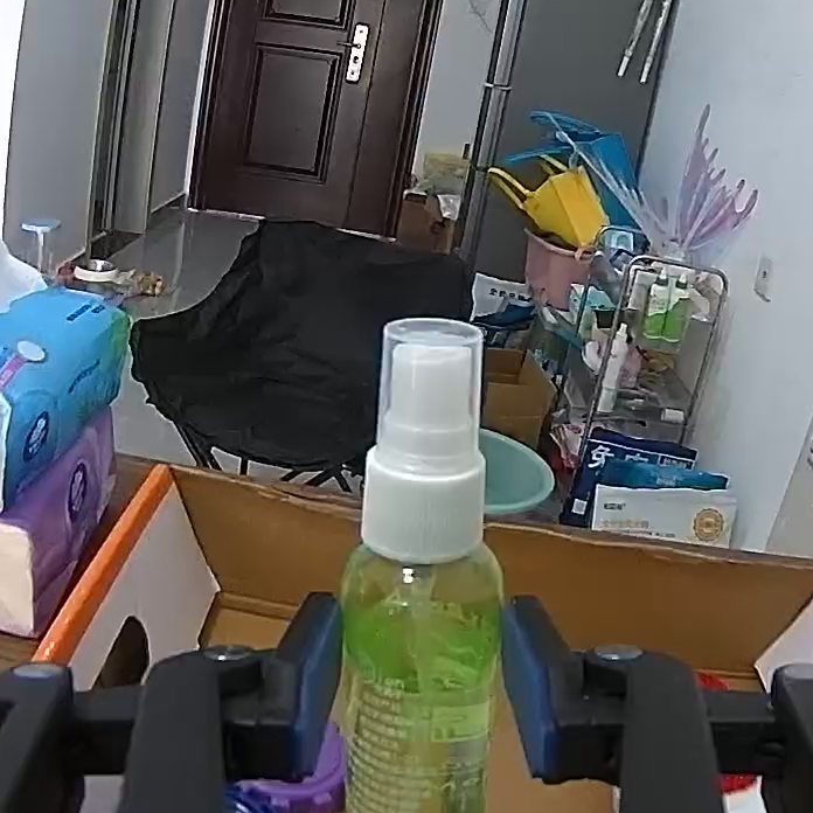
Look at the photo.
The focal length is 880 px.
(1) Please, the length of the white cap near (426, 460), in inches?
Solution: 1.6 in
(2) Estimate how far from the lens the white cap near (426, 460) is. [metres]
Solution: 0.144 m
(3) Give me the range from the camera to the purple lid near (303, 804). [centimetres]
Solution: 27.9 cm
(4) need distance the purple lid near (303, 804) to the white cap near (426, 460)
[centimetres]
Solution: 19.2 cm
